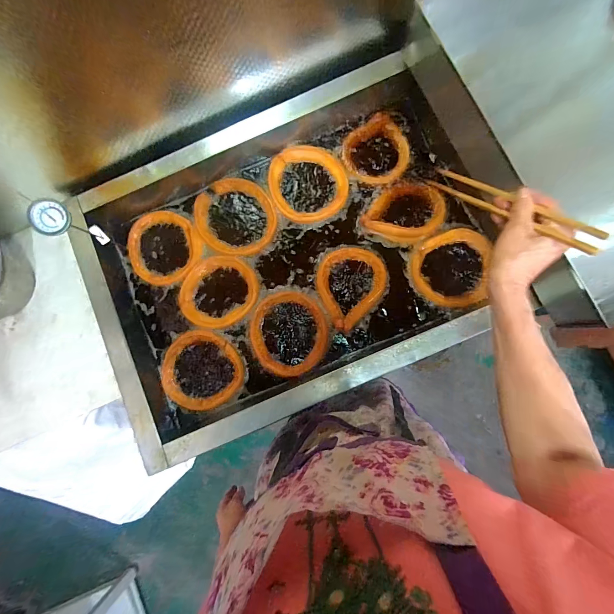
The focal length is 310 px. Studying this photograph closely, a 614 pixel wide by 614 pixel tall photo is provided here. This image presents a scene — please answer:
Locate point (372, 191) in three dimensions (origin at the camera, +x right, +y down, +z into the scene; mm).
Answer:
(144, -255, 679)

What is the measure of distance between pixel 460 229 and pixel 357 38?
0.45m

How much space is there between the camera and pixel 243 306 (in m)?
0.66

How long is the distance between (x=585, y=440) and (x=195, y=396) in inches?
24.39

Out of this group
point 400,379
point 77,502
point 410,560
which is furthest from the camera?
point 400,379

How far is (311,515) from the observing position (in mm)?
251

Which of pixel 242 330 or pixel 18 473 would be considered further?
pixel 18 473

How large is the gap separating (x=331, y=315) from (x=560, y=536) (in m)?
0.47

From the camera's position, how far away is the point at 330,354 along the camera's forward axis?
0.63 m

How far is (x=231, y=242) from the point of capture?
0.68m

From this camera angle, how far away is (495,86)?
78.8 cm

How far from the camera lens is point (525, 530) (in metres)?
0.21

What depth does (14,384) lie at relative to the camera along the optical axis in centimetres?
65.9

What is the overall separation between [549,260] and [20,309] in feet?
3.11

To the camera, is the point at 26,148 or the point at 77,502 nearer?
the point at 26,148

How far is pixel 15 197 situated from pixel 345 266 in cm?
70.2

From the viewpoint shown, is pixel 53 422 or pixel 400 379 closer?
pixel 53 422

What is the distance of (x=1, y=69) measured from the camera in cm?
46.5

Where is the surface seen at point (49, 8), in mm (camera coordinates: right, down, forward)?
(-395, -458, 470)

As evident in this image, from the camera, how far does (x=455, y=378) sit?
1.11 m

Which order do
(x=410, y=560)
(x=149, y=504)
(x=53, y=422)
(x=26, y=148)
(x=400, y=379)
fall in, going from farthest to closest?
(x=400, y=379) → (x=149, y=504) → (x=53, y=422) → (x=26, y=148) → (x=410, y=560)

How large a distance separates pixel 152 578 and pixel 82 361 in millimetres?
1391

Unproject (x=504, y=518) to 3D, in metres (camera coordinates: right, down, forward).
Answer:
(0.142, 0.153, 0.221)
